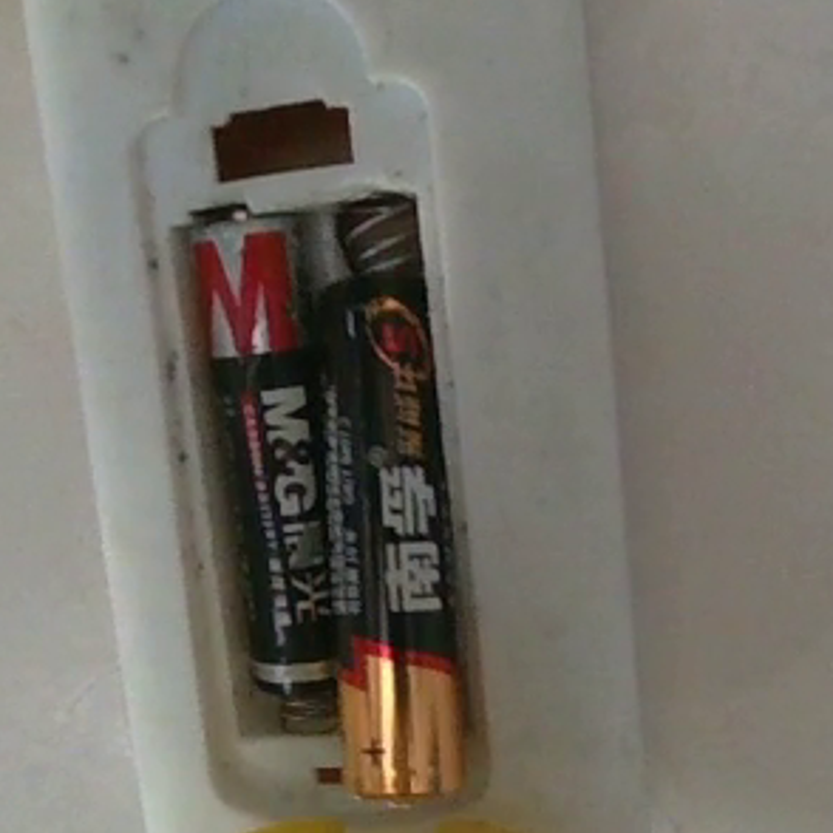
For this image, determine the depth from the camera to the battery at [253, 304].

0.094 m.

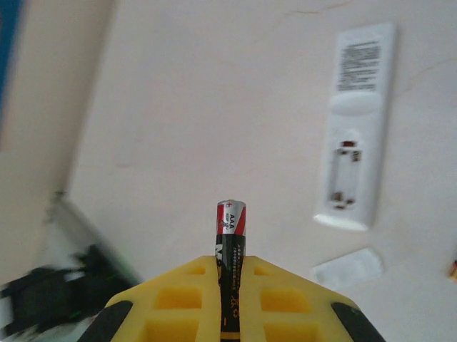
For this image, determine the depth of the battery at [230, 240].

0.088 m.

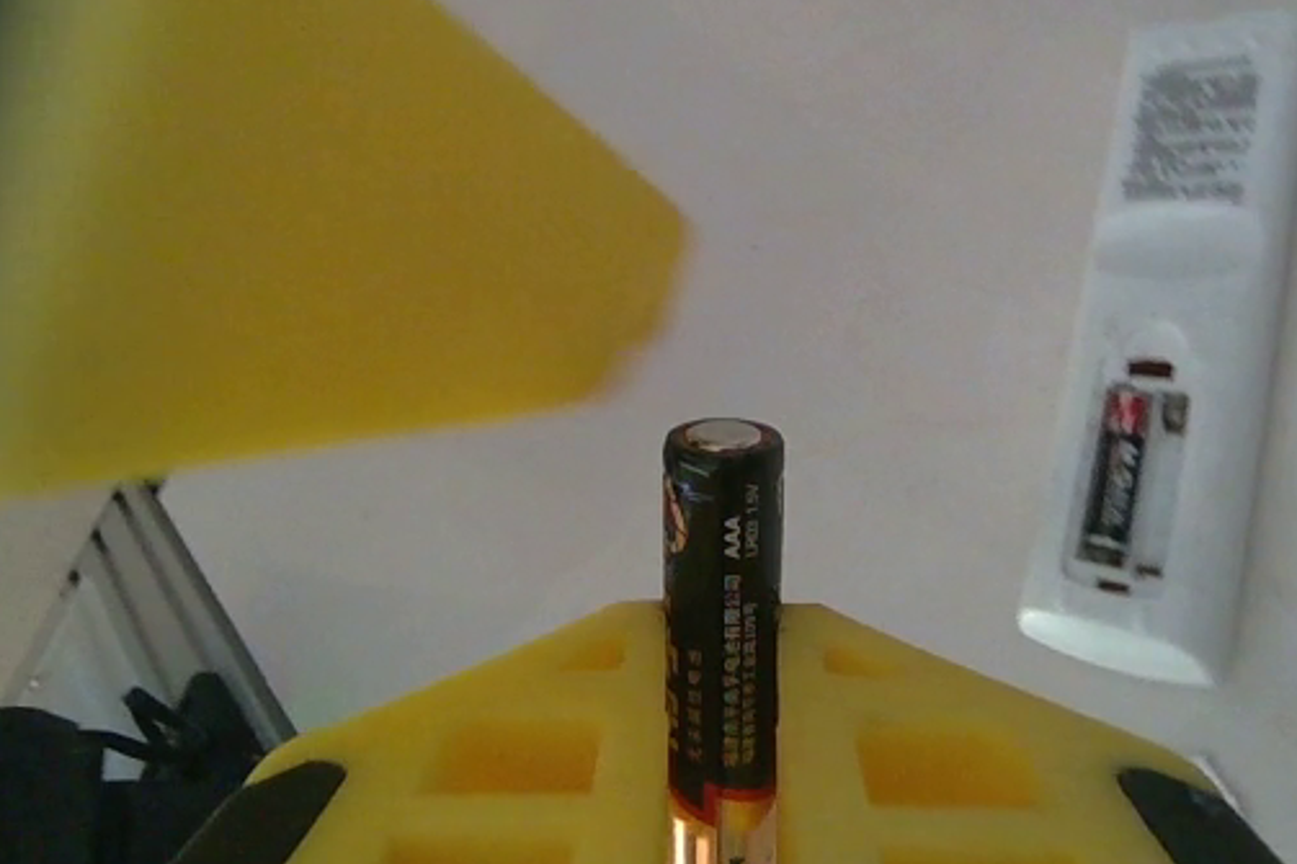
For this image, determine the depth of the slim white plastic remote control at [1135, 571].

0.244 m.

